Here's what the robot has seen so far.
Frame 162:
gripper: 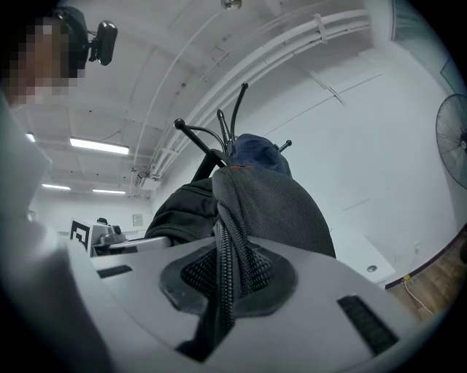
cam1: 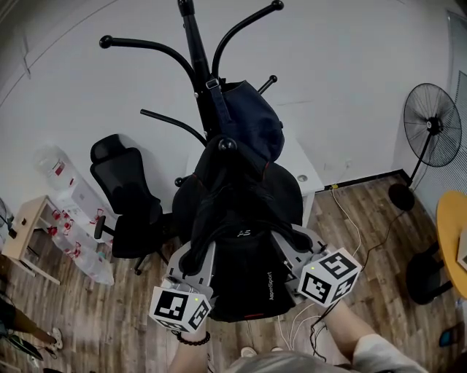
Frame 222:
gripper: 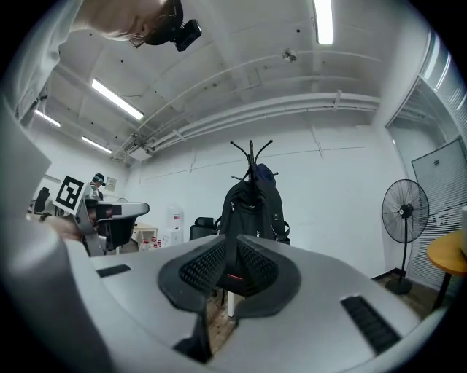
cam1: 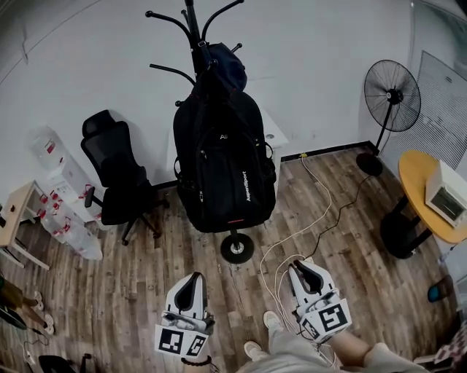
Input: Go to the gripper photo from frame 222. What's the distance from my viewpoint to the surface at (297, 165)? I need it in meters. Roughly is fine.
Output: 1.5m.
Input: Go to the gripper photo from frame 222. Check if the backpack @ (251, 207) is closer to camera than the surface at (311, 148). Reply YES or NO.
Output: YES.
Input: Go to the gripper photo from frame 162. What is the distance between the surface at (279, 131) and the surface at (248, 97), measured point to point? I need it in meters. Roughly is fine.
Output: 0.8m.
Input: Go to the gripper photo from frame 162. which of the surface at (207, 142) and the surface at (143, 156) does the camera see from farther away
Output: The surface at (143, 156).
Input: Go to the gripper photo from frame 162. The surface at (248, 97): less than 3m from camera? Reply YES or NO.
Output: YES.
